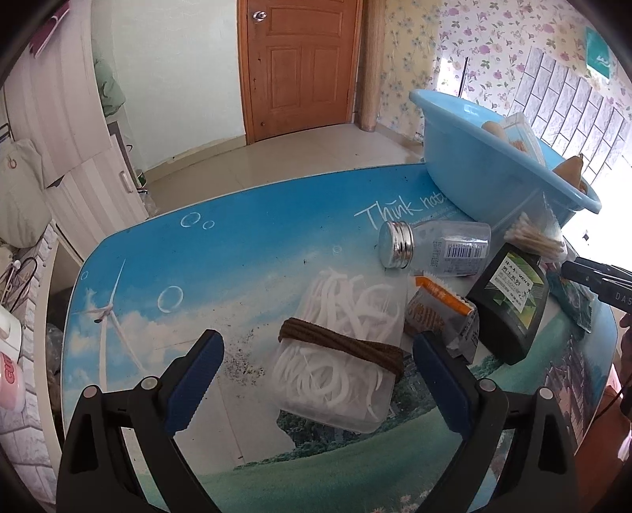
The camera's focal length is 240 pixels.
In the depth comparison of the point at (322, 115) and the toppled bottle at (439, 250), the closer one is the toppled bottle at (439, 250).
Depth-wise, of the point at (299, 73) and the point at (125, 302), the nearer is the point at (125, 302).
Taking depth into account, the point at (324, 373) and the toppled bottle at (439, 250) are 0.10m apart.
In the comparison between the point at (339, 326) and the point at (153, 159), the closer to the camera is the point at (339, 326).
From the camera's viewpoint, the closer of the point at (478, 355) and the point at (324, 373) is the point at (324, 373).
